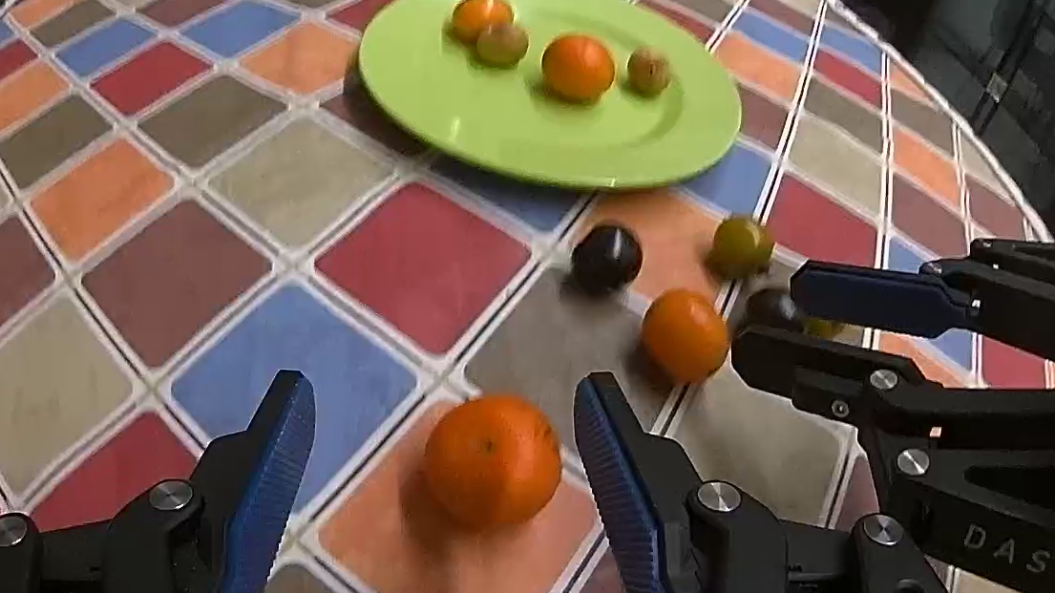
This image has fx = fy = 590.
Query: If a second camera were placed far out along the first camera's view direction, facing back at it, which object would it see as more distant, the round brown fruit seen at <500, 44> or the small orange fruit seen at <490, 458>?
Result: the small orange fruit
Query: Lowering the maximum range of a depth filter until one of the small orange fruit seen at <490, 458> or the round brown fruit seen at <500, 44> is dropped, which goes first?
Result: the round brown fruit
